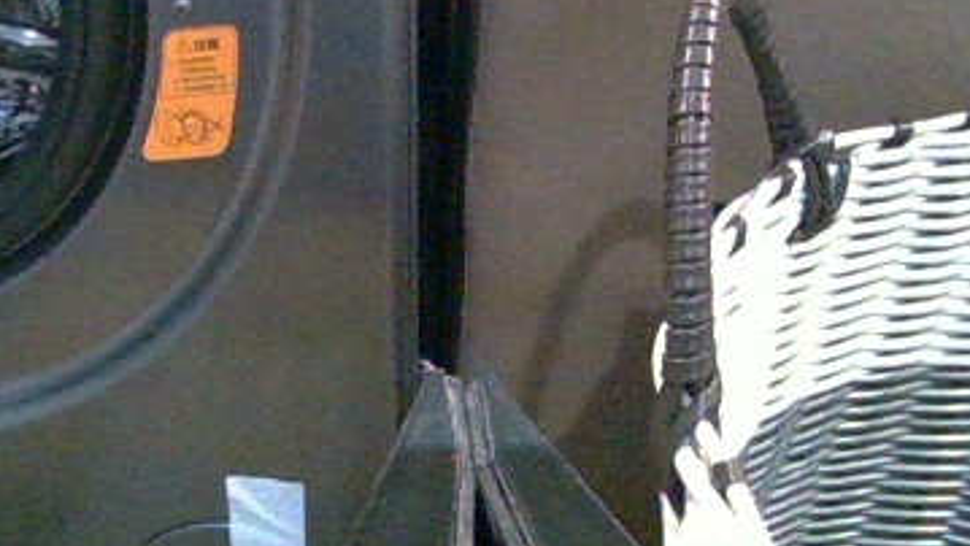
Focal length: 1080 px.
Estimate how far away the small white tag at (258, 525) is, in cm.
61.5
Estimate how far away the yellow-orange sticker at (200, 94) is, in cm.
45.5
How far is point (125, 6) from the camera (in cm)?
44.6
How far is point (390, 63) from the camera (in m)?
0.436
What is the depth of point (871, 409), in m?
0.466
